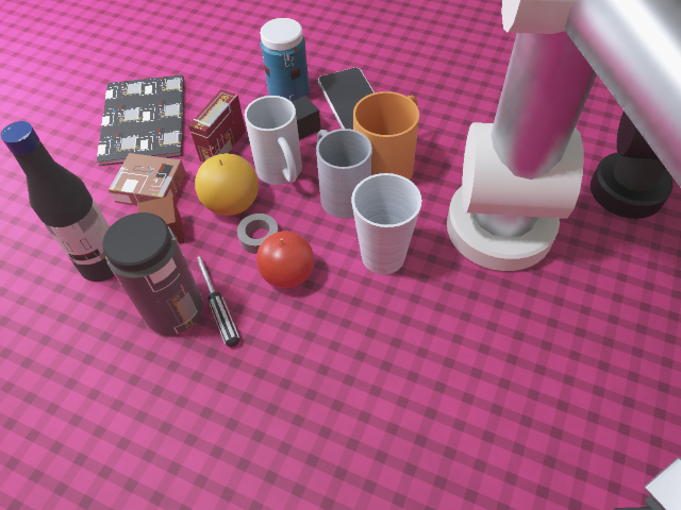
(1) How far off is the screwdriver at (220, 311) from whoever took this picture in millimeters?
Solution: 693
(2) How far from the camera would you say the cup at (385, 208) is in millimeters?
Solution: 720
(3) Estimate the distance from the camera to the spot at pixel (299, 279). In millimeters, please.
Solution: 697
